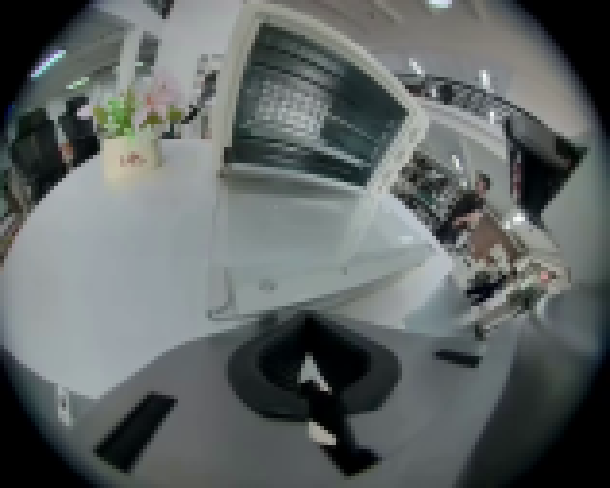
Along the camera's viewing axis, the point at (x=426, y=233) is 42 cm out.
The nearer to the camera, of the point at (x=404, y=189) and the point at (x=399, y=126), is the point at (x=399, y=126).
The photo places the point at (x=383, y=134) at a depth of 26 cm.
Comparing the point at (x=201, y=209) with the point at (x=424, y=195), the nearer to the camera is the point at (x=201, y=209).
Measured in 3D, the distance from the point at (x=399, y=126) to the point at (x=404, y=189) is 189 cm.
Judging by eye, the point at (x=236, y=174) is 21 cm from the camera.
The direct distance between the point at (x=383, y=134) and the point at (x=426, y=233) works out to 37 cm.
